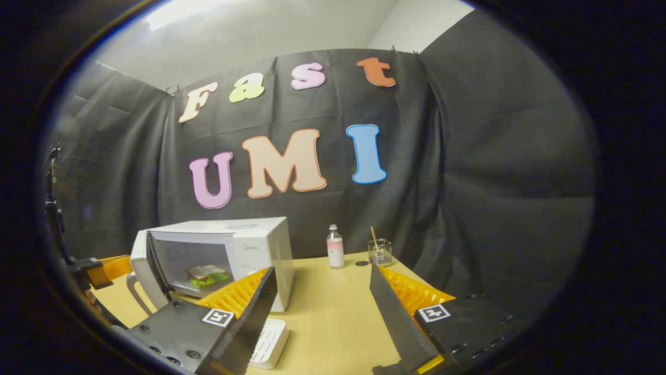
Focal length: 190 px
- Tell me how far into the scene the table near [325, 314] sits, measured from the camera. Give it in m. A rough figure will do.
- 0.35 m, roughly.
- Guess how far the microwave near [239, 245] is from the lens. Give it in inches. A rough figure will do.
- I'd estimate 13 in.
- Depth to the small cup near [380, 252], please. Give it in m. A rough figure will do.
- 0.61 m from the camera.
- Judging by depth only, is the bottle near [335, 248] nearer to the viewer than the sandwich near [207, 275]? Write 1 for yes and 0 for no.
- 0
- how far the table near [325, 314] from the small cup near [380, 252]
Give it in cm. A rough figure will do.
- They're about 33 cm apart.
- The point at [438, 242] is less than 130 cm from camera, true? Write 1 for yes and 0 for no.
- 1
